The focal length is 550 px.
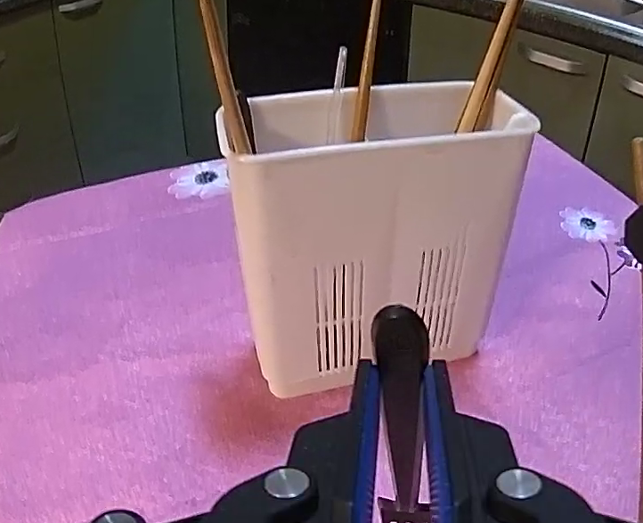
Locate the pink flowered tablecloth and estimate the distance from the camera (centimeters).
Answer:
(101,338), 34.6 centimeters

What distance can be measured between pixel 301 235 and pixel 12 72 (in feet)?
4.610

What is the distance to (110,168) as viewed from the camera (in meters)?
1.658

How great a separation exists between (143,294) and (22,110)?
49.62 inches

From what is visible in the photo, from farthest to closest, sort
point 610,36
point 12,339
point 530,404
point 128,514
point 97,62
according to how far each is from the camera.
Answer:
point 97,62 > point 610,36 > point 12,339 > point 530,404 > point 128,514

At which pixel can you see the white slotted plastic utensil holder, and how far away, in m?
[378,249], 0.250 m

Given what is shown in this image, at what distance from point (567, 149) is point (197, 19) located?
1130 millimetres

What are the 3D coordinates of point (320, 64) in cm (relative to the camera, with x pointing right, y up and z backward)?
(-1.1, 46.2, -123.8)

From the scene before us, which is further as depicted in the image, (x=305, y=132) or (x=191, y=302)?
(x=191, y=302)

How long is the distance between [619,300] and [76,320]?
0.393 m

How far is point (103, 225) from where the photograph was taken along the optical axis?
0.449 metres

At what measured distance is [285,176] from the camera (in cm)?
21.4

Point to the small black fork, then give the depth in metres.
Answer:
(402,427), 0.127 metres

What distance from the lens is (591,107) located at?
828mm

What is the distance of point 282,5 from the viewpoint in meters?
1.223

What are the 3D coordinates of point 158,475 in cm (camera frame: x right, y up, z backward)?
(-8.9, -11.3, -26.8)

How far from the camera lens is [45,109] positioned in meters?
1.380

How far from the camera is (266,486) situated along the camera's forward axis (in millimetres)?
80

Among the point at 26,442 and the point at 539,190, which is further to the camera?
the point at 539,190

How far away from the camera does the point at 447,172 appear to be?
0.231 m
